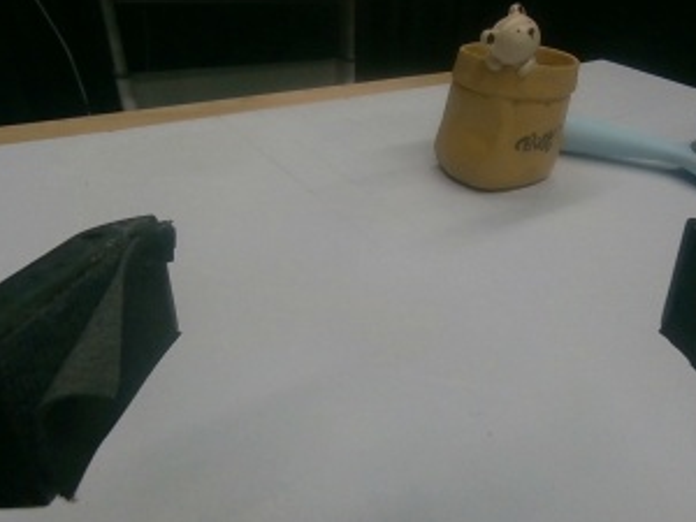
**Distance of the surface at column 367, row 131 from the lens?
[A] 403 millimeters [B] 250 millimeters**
[A] 403 millimeters

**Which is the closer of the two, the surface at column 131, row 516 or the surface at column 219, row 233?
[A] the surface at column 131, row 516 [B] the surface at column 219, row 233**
[A] the surface at column 131, row 516

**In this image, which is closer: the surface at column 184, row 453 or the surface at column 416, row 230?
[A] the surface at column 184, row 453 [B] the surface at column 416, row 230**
[A] the surface at column 184, row 453

